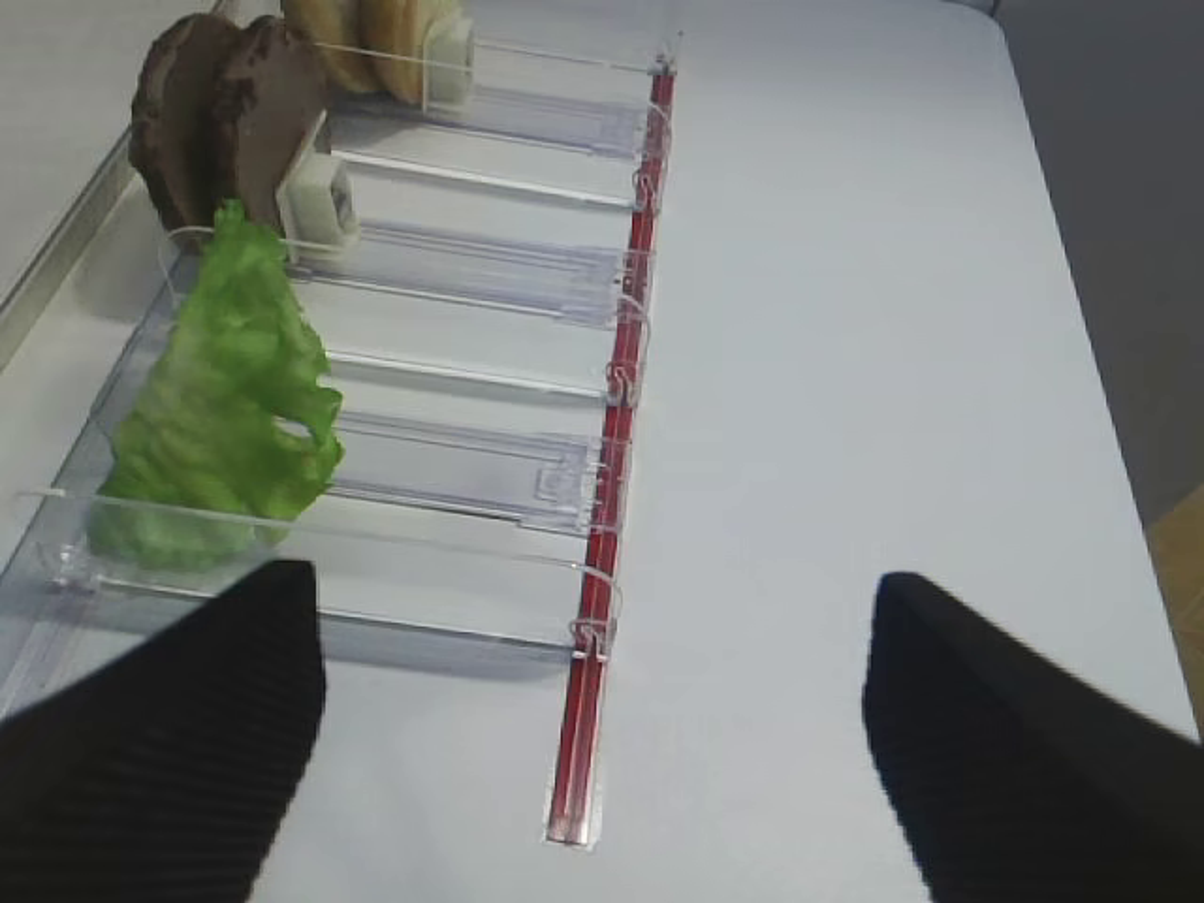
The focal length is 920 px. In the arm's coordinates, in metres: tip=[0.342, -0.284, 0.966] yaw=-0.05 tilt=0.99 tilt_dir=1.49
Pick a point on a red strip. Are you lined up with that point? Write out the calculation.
Red strip: pixel (578, 732)
Going straight down, the gripper lands at: (574, 859)
Offset right in the picture ≈ 0.000 m
Offset up in the picture ≈ 0.035 m
Picture right, in the arm's axes = (cos(yaw), sin(yaw)) = (cos(-0.05), sin(-0.05)) = (0.999, -0.050)
Picture up, in the arm's axes = (-sin(yaw), cos(yaw)) = (0.050, 0.999)
Move = offset right · picture right + offset up · picture up = 0.000 · (0.999, -0.050) + 0.035 · (0.050, 0.999) = (0.002, 0.035) m
Goal = tip + move = (0.342, -0.284) + (0.002, 0.035) = (0.344, -0.249) m
Length of the move = √(0.002² + 0.035²) = 0.035 m
Lined up (within 0.02 m)? 0.035 ≥ 0.02, so no
